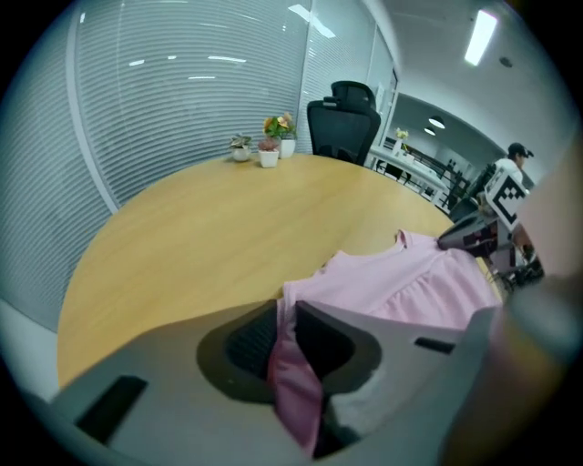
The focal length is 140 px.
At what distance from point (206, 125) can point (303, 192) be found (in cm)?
58.6

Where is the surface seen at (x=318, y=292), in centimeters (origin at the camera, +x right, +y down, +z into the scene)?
(2.8, 5.8, 12.5)

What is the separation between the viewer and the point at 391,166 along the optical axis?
1725 millimetres

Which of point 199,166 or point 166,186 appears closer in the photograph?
point 166,186

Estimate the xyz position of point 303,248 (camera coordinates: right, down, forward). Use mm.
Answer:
(18, 18, 171)

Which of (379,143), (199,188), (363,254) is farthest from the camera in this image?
(379,143)

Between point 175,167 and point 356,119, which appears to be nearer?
point 175,167

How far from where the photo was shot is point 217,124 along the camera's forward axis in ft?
1.594

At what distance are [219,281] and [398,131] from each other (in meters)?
2.467

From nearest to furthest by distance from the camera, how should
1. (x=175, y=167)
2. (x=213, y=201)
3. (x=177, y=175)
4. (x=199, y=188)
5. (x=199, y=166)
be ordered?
(x=213, y=201), (x=199, y=188), (x=177, y=175), (x=199, y=166), (x=175, y=167)

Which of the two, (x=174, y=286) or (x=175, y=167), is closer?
(x=174, y=286)

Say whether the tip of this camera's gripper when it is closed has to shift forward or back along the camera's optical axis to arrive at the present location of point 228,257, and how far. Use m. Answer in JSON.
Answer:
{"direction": "forward", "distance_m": 0.039}

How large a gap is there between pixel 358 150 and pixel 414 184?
3.321 metres

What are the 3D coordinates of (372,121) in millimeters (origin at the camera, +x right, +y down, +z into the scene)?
(383, -523, 476)

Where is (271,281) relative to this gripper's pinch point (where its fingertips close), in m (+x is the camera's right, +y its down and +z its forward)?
(-0.026, -0.004, 0.024)

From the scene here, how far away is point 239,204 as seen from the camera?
22.7 cm

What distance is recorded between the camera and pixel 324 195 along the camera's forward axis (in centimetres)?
28.2

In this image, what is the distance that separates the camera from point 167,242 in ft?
0.495

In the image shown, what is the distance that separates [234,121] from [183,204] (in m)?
0.591

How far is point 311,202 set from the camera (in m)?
0.253

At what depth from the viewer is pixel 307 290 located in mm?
125

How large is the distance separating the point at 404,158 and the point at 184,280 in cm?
199.0

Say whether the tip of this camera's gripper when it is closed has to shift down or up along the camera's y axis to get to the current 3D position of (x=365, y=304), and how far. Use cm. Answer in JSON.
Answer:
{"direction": "down", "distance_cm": 2.2}

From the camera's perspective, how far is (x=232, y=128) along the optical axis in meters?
0.551

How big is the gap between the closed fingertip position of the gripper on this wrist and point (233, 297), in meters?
0.062

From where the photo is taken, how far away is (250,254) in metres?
0.156

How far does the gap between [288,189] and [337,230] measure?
0.464 feet
